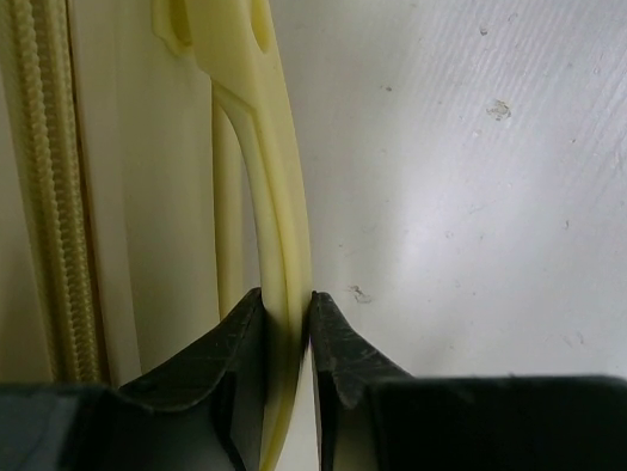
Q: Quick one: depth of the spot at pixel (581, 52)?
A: That's 15.3 cm.
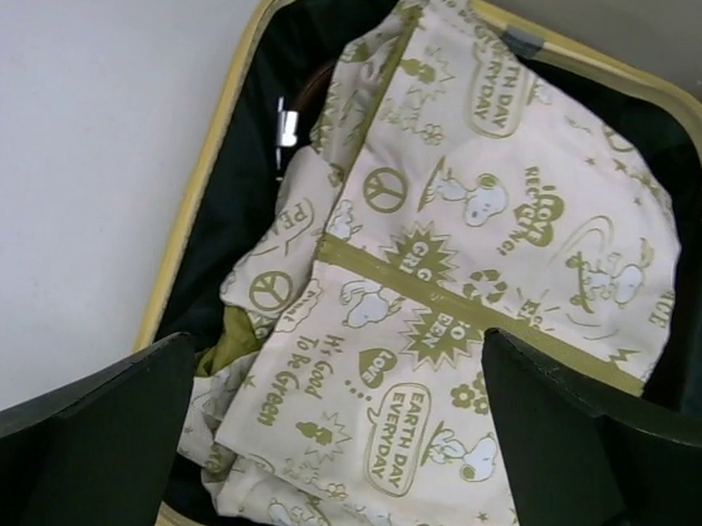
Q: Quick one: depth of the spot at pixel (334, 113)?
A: That's 34.4 cm.
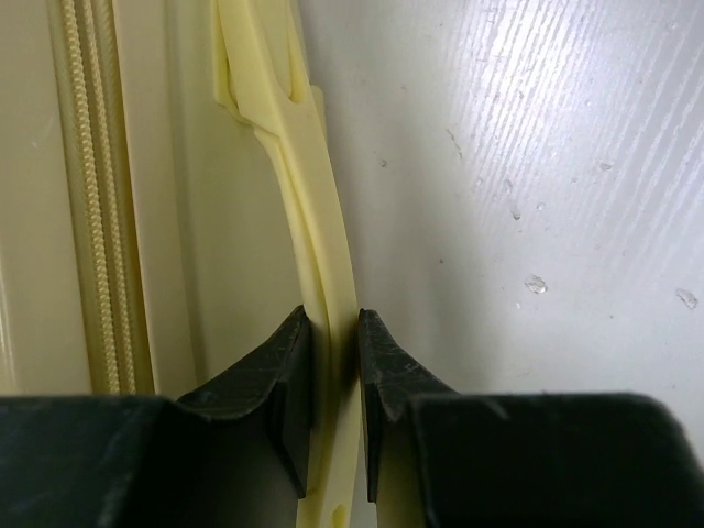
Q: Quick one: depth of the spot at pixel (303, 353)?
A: That's 10.1 cm.
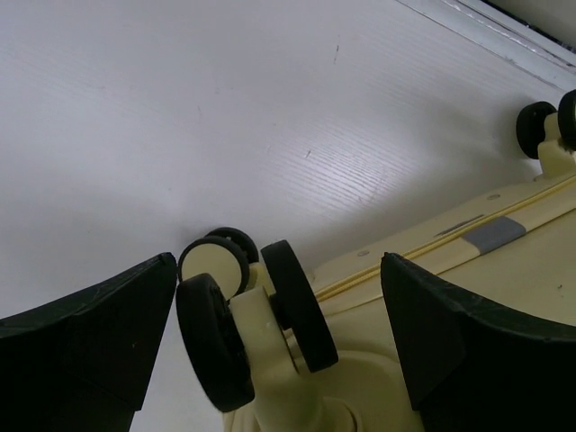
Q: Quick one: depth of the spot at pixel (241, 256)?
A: That's 27.2 cm.
